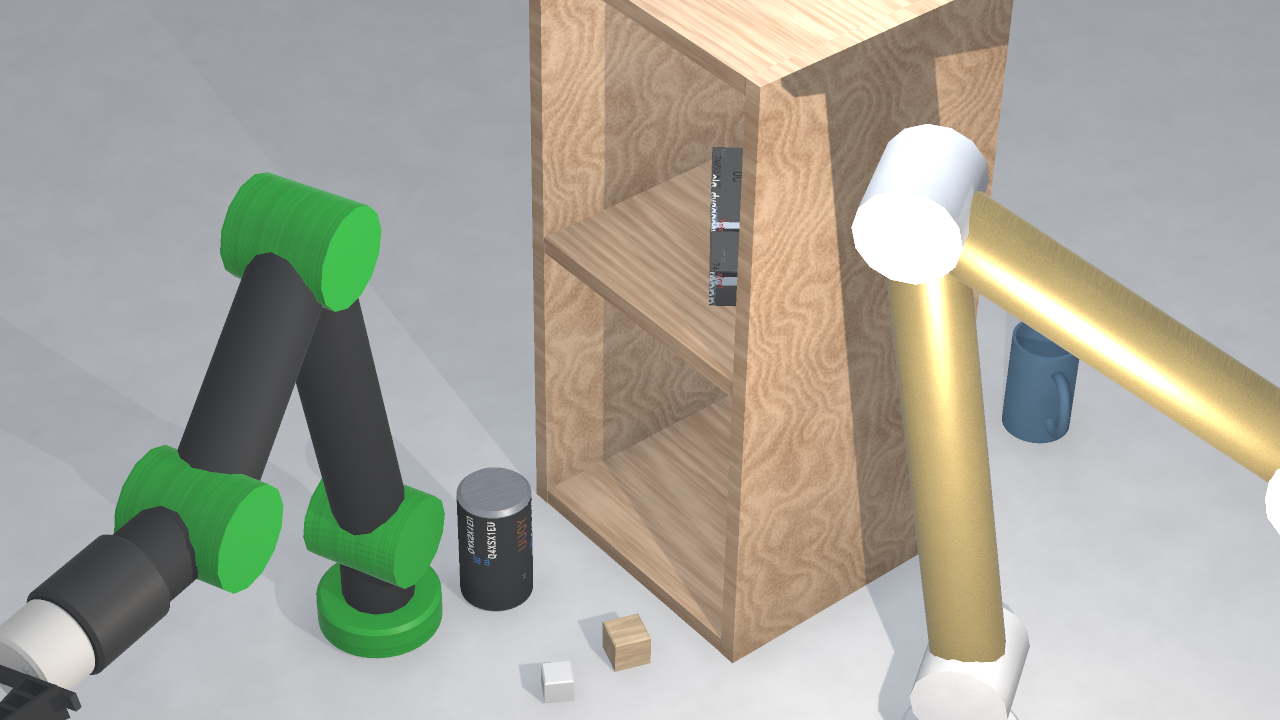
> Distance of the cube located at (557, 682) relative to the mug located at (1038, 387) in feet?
1.9
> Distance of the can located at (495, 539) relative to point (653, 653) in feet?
0.6
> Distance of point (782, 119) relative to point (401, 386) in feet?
2.5
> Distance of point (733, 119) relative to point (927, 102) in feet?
1.1
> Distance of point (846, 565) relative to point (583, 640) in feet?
0.8
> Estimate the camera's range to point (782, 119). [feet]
6.6
